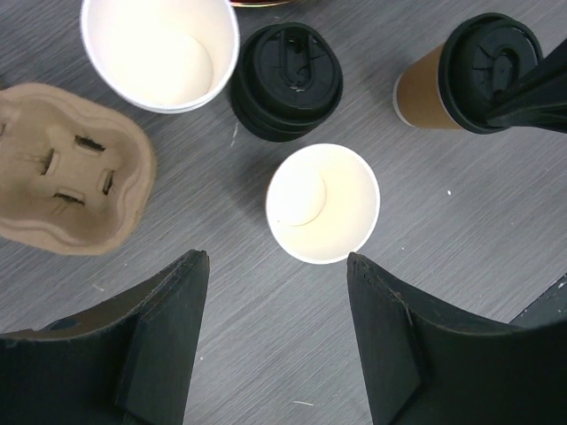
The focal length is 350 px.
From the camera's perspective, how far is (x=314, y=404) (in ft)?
1.25

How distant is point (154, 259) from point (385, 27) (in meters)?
0.32

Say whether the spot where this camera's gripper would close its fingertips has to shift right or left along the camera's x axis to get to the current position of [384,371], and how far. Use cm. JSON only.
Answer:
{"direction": "right", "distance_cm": 3.2}

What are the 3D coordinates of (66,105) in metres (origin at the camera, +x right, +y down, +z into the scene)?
(-0.143, -0.071, 0.226)

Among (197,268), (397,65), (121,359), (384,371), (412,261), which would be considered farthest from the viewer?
(412,261)

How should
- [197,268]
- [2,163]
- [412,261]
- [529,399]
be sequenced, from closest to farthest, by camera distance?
[529,399]
[197,268]
[2,163]
[412,261]

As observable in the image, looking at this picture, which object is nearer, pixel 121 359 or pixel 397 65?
pixel 121 359

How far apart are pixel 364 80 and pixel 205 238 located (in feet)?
0.72

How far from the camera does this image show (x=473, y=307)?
0.41 meters

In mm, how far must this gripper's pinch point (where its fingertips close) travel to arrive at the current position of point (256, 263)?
197

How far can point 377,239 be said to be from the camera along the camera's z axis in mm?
370

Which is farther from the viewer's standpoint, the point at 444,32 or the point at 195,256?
the point at 444,32

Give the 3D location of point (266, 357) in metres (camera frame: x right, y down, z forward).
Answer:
(-0.019, 0.148, 0.359)

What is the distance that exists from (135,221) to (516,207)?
1.353 ft

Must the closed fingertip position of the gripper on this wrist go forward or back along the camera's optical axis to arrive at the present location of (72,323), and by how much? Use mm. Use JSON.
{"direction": "back", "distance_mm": 77}

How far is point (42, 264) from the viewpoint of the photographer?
0.982ft

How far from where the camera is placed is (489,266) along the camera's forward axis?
408mm

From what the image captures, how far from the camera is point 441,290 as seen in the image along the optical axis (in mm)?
397

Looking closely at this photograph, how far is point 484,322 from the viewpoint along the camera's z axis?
0.07 metres

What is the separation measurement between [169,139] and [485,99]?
0.837ft

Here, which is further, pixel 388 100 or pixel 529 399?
pixel 388 100

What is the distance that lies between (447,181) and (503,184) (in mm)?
75

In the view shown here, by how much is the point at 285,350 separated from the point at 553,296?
0.35 meters

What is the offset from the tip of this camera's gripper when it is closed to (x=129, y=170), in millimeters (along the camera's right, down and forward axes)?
(-109, -50, 102)

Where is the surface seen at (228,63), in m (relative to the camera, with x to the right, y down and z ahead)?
(-0.036, -0.096, 0.220)

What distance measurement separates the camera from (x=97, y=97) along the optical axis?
0.29 m

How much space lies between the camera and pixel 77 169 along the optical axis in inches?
10.50
